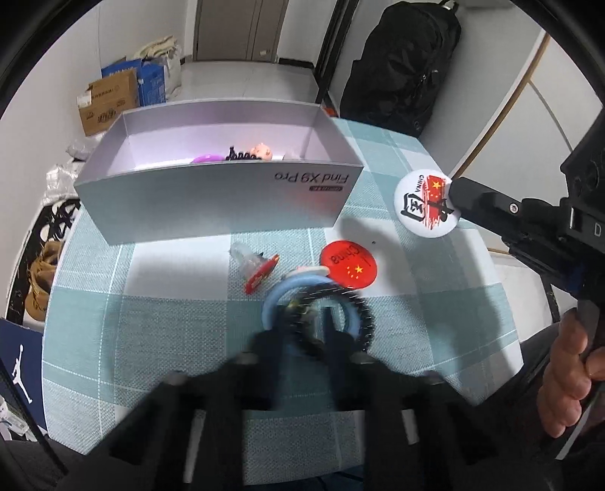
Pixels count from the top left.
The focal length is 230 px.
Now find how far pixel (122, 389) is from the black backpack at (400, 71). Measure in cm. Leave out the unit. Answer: 60.2
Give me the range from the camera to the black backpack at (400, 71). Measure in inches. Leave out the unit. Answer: 13.0
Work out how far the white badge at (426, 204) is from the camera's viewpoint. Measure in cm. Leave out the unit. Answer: 11.5
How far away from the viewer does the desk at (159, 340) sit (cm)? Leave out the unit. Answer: 11.2
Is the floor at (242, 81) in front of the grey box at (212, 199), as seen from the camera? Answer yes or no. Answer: no
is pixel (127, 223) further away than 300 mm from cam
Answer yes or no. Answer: no
